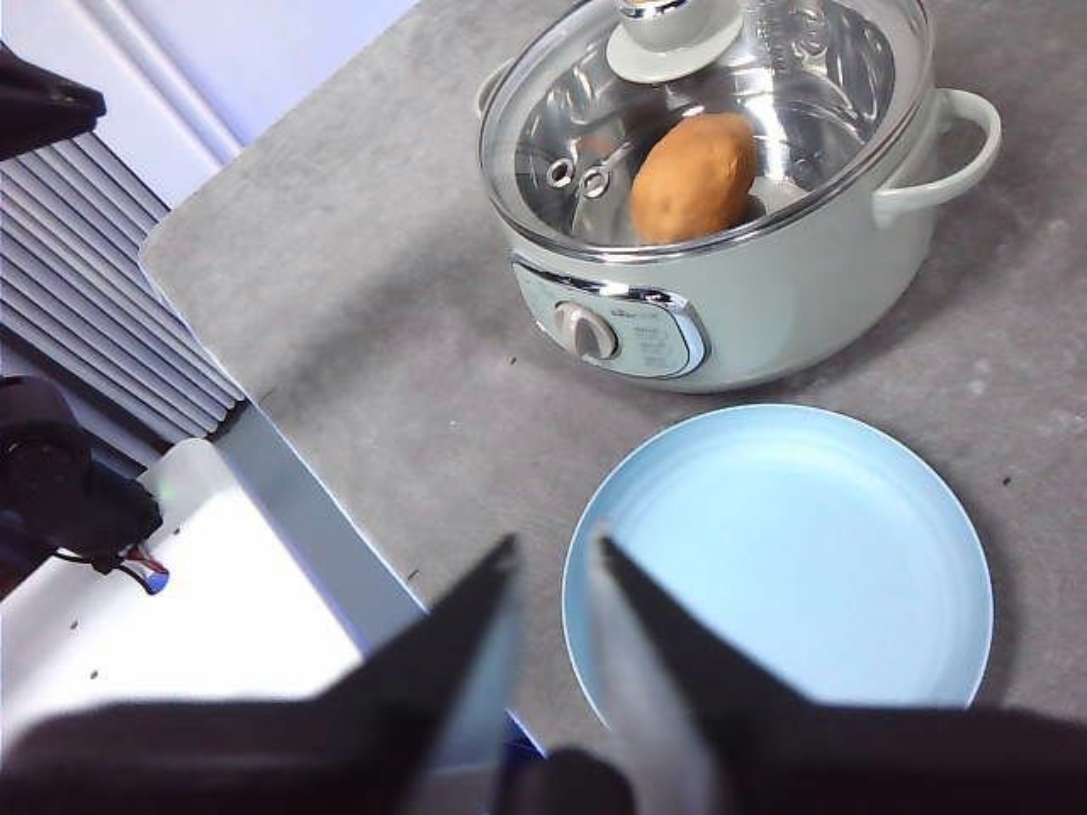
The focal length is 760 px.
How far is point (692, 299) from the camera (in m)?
0.371
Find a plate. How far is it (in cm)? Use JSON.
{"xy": [794, 527], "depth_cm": 39.8}
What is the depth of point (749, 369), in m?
0.412
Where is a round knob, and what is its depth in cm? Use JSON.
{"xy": [586, 335], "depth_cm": 40.8}
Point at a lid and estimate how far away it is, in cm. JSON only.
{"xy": [824, 75], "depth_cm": 45.5}
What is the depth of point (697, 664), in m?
0.087
